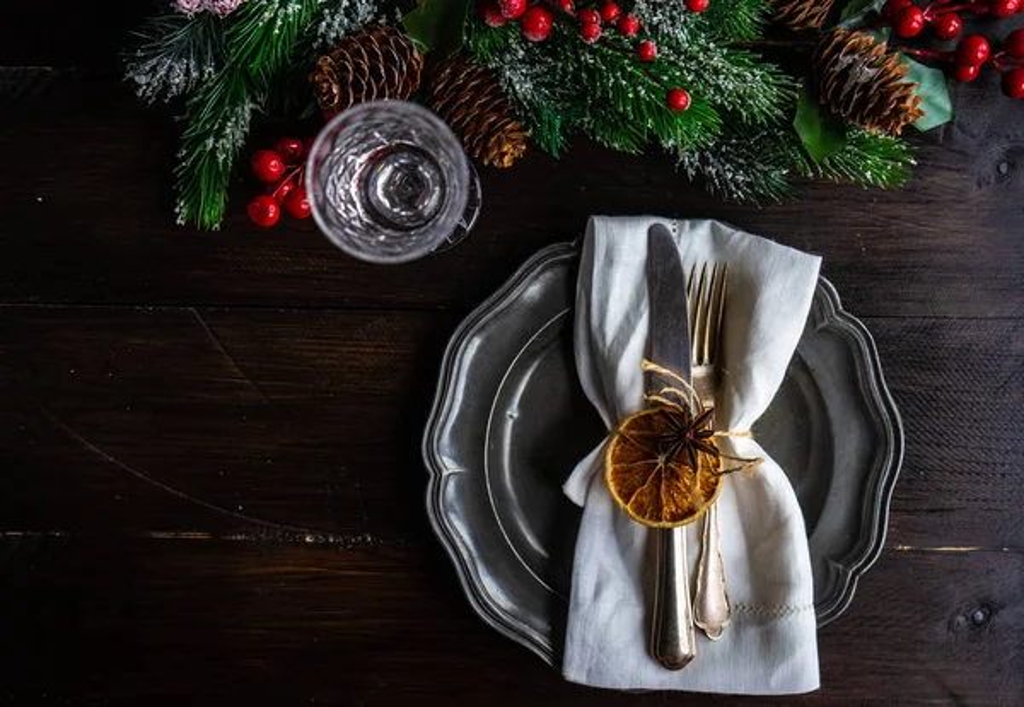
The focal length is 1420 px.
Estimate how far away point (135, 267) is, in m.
0.79
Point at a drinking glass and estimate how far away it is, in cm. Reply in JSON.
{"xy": [391, 183], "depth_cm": 75.0}
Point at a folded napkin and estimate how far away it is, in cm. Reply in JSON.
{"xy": [743, 501], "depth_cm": 76.1}
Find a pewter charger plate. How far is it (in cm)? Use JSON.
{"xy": [557, 426], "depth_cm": 77.6}
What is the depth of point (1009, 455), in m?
0.79
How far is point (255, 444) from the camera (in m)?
0.79
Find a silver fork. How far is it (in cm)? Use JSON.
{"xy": [707, 393], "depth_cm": 75.4}
